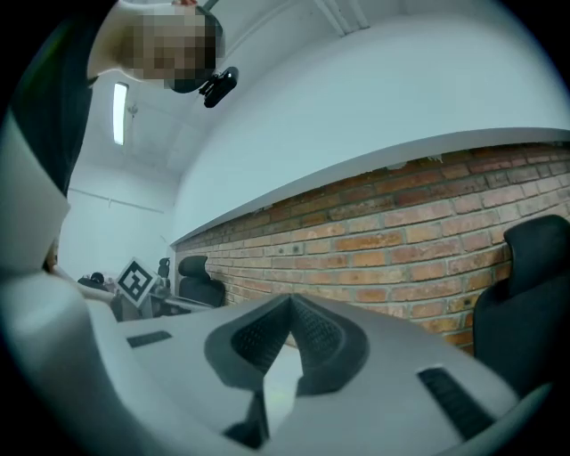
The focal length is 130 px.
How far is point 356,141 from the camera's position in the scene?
13.34 inches

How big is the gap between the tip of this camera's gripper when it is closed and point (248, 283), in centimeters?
72.7

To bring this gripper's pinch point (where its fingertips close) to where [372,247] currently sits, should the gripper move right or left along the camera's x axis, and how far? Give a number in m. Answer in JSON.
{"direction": "right", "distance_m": 0.292}

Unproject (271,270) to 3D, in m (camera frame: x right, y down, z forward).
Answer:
(-0.075, 0.217, 0.649)

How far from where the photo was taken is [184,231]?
143.1 cm

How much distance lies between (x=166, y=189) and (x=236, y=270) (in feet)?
11.678

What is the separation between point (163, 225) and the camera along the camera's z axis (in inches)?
99.93

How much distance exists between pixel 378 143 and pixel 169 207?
3.983m

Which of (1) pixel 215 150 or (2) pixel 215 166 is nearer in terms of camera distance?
(2) pixel 215 166

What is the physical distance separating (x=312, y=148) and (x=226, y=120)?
5.134 ft

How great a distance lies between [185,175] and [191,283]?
255.1 centimetres

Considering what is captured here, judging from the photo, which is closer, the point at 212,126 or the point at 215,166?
the point at 215,166

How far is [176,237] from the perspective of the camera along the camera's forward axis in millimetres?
1809

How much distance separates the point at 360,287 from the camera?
1.301ft

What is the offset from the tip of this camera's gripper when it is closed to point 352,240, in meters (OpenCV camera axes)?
(0.239, -0.003, 0.337)

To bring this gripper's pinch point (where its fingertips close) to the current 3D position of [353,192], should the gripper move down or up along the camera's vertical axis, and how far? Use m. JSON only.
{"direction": "up", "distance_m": 0.180}

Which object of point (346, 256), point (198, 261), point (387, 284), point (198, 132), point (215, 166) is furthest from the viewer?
point (198, 132)

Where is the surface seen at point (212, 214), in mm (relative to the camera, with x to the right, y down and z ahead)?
(-528, -90, 888)

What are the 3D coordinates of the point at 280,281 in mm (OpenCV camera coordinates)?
(-29, 258, 603)

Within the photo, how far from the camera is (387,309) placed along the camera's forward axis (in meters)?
0.325

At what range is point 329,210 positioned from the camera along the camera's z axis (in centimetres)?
51.7

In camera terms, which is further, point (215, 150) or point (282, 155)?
point (215, 150)

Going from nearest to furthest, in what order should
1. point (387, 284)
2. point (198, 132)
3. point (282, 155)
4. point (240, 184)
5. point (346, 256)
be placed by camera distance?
point (387, 284), point (346, 256), point (282, 155), point (240, 184), point (198, 132)

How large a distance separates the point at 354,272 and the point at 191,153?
3544 millimetres

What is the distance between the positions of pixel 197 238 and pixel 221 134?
1.267 m

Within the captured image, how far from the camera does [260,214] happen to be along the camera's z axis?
77.1cm

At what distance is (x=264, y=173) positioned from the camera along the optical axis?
0.580m
